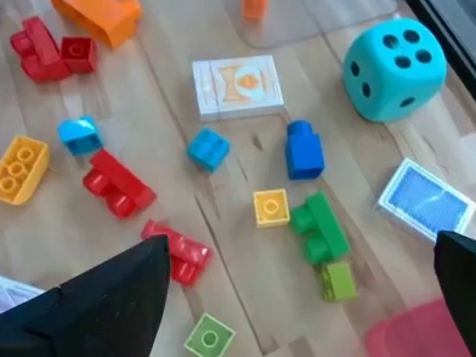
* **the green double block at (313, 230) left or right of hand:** right
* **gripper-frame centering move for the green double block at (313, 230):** right 0.027 m / down 0.119 m
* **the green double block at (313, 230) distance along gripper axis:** 0.253 m
